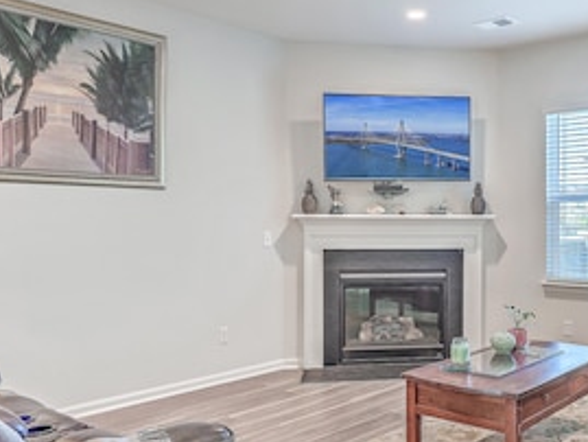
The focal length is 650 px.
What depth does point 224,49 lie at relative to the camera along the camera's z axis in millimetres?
5088

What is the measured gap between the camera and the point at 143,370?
470 cm

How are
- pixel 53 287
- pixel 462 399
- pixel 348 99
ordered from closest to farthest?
pixel 462 399 < pixel 53 287 < pixel 348 99

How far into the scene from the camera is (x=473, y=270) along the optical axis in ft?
17.0

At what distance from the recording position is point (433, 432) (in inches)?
140

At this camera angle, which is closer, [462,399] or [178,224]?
[462,399]

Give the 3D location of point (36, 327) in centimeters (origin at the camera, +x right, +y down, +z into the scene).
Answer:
(-147, 63, 428)

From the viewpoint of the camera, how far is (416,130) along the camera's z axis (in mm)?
5224

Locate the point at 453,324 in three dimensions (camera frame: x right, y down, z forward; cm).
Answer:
(133, 86, 520)

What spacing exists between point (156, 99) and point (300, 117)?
46.3 inches

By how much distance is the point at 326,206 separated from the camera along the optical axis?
5.41m

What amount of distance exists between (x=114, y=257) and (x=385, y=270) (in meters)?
2.00

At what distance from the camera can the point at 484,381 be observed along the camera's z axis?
290 cm

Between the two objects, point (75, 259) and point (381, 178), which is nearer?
point (75, 259)

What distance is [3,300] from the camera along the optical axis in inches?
164

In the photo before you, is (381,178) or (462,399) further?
(381,178)

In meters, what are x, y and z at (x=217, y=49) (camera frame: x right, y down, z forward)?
(-0.51, -1.27, 5.05)

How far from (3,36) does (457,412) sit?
10.8 ft

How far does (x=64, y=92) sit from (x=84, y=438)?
9.27 ft

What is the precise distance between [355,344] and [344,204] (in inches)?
45.4

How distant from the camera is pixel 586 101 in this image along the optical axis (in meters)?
4.67

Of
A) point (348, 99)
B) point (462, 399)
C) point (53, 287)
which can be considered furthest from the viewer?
point (348, 99)

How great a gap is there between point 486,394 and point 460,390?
14 cm
